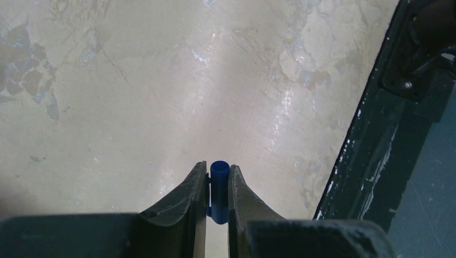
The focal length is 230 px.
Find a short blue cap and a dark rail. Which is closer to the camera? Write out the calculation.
Short blue cap: at (219, 188), depth: about 12.6 cm
Dark rail: at (371, 156), depth: about 33.0 cm
Depths: 12.6 < 33.0
Closer: short blue cap
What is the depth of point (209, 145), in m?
0.306
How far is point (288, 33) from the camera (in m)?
0.311
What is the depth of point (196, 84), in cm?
29.9
